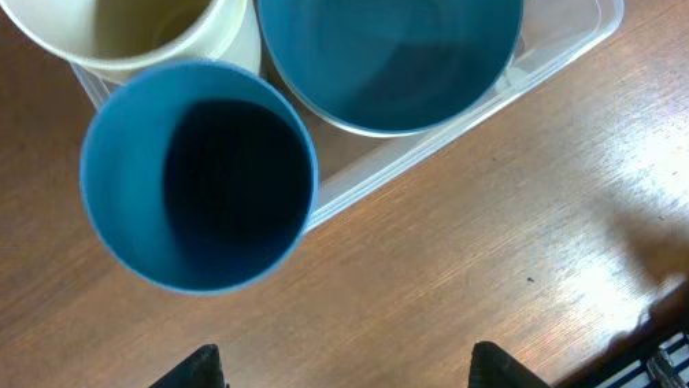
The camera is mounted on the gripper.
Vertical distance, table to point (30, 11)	19.6 centimeters
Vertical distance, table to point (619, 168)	0.0 centimeters
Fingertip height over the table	29.2 centimeters
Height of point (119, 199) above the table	19.8 centimeters
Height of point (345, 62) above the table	2.9 centimeters
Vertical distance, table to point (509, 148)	0.0 centimeters
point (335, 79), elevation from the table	3.1 centimeters
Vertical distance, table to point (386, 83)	3.1 centimeters
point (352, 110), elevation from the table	3.9 centimeters
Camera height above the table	38.3 centimeters
